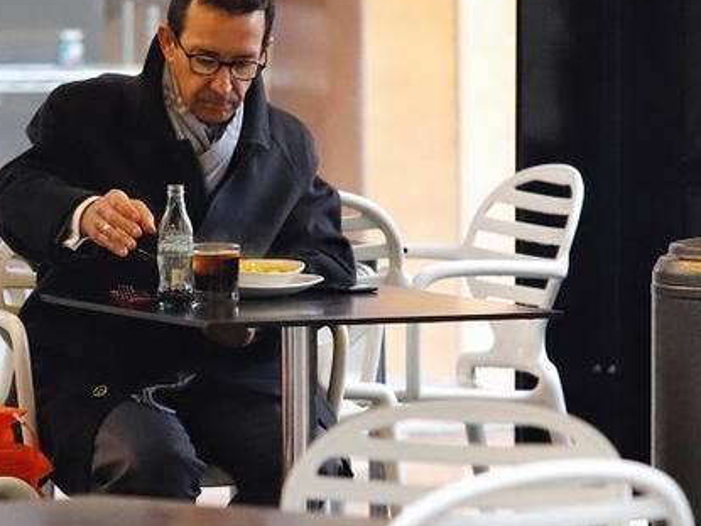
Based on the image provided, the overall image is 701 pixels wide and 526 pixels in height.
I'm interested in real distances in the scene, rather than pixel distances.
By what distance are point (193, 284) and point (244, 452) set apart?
714 millimetres

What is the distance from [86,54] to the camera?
1731cm

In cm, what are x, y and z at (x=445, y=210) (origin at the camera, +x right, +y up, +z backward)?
(31, 17, -1816)

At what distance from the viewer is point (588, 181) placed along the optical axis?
16092mm

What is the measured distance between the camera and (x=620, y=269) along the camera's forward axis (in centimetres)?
1610

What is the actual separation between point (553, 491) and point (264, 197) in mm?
3655

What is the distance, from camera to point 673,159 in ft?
52.5

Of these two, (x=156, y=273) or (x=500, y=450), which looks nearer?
(x=500, y=450)

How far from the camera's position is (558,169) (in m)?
14.4

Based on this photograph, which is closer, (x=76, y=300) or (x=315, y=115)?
(x=76, y=300)

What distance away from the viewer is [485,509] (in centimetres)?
799

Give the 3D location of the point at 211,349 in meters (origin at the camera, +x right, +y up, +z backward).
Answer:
(-0.26, -0.16, -10.44)

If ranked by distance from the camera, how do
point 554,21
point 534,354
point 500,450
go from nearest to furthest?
point 500,450
point 534,354
point 554,21

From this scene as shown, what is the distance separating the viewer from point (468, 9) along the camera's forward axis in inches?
703

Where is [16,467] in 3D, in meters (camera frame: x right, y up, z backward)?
(-0.61, -0.37, -10.12)

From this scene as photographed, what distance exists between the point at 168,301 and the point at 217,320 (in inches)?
28.3

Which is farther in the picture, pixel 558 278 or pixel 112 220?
pixel 558 278

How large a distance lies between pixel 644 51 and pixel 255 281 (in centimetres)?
631

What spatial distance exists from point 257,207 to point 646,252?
5.63 m

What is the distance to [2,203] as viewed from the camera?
33.8 ft

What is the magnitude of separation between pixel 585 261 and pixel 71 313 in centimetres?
585

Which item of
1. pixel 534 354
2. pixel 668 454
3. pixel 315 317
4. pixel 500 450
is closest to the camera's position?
pixel 500 450

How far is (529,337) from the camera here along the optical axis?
13.2 metres
